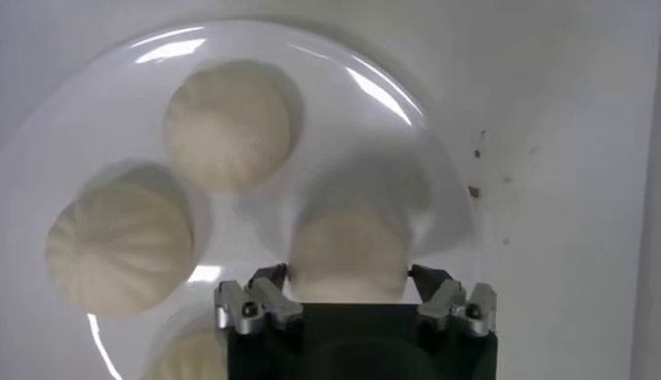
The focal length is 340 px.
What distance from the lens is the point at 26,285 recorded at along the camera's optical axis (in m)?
0.214

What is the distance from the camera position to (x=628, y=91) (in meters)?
0.276

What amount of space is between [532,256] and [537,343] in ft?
0.220

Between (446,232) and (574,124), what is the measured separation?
0.142 metres

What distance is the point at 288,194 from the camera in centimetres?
24.1

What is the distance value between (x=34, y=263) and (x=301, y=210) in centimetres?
17.3

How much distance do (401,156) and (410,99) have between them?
4.1 cm

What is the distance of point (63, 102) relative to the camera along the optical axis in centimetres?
21.0

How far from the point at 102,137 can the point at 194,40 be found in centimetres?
8.8

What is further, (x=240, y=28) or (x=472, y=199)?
(x=472, y=199)

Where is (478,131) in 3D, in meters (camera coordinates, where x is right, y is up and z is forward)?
(0.112, 0.046, 0.261)

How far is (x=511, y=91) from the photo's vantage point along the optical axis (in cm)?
26.6

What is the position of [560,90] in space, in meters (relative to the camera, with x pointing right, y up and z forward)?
(0.182, 0.081, 0.270)

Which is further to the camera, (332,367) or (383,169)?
(383,169)

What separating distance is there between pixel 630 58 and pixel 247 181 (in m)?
0.324

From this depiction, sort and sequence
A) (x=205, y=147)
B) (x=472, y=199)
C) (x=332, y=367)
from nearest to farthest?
(x=332, y=367), (x=205, y=147), (x=472, y=199)

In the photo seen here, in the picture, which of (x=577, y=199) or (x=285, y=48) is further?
(x=577, y=199)

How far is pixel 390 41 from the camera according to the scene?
0.841 ft

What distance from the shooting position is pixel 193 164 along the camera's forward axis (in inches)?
8.51

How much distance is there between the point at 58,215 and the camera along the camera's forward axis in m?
0.217

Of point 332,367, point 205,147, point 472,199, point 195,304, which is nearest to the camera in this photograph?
point 332,367

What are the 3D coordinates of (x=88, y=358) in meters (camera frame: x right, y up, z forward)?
(-0.163, -0.111, 0.222)

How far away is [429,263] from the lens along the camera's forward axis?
24.6cm
